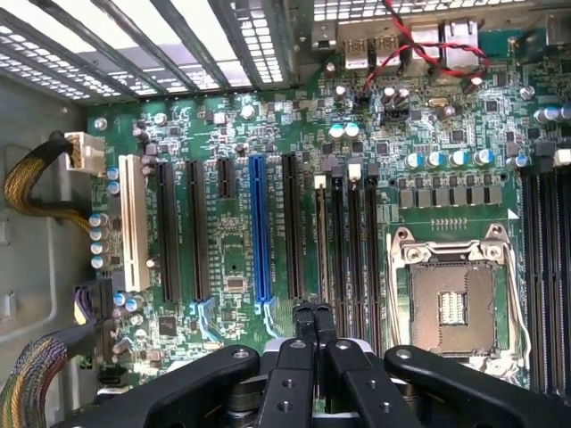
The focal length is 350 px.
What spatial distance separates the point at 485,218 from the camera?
212 mm

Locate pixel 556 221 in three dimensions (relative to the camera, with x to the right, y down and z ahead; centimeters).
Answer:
(16.1, 0.2, 20.6)

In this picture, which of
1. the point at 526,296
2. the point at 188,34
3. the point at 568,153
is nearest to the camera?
the point at 188,34

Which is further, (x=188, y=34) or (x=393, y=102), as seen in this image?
(x=393, y=102)

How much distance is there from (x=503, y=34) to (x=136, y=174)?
0.765 ft

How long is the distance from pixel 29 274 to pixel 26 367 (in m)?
0.058

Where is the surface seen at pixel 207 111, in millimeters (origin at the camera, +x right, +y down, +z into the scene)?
(-50, -68, 225)

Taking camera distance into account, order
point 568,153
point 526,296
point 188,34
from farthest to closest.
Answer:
point 526,296 → point 568,153 → point 188,34

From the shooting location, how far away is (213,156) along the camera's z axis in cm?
22.7

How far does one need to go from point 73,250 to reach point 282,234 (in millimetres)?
134

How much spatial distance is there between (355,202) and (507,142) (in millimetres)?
98

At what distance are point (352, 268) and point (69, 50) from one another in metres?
0.187

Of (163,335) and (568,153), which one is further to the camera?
(163,335)

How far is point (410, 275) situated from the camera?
214mm

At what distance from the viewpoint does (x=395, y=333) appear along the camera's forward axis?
21.6cm

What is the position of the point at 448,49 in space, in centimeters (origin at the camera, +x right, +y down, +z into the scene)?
(8.7, -8.9, 18.4)

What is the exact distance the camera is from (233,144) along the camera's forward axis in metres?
0.226

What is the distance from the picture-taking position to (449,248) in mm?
211

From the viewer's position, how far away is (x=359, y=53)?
202 millimetres

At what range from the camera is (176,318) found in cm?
23.2

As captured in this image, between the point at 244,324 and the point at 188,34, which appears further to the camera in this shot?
the point at 244,324

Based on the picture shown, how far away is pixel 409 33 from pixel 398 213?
0.102 metres

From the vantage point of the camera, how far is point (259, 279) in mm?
215
